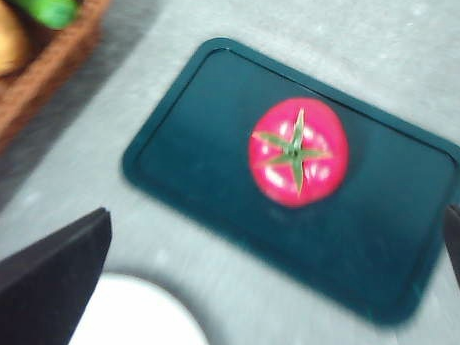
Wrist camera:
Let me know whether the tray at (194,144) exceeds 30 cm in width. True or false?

False.

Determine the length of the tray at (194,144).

That's around 26.3 cm.

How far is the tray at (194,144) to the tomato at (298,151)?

Around 11.6 cm.

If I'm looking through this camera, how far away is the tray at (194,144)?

39.1 cm from the camera.

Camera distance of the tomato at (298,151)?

Approximately 31.4 cm.

